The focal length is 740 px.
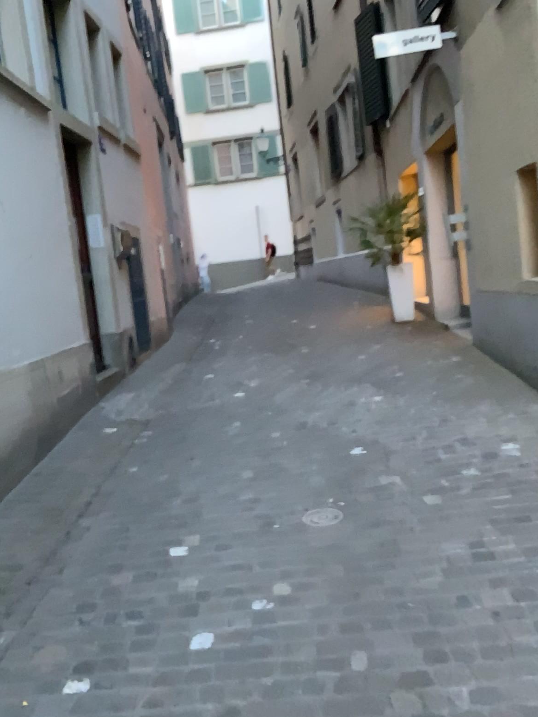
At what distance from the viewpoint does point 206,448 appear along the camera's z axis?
185 inches

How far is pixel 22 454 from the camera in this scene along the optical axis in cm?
443

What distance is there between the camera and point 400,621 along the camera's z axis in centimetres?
253

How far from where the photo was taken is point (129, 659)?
96.3 inches

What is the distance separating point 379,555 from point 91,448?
8.09 feet

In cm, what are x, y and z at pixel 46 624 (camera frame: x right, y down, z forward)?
(-82, 98, 272)

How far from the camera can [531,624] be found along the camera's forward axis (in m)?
2.42

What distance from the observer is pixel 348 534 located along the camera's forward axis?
3.24 meters

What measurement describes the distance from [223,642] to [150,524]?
1161 millimetres

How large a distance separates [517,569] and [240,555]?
111 cm

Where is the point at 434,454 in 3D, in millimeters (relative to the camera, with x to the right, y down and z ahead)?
(921, 536, 4138)

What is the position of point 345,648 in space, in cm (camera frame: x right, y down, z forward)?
(24, 94, 240)

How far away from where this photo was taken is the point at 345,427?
4.82m

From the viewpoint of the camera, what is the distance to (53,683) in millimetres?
2352

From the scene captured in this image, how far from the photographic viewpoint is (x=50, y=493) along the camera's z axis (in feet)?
13.5
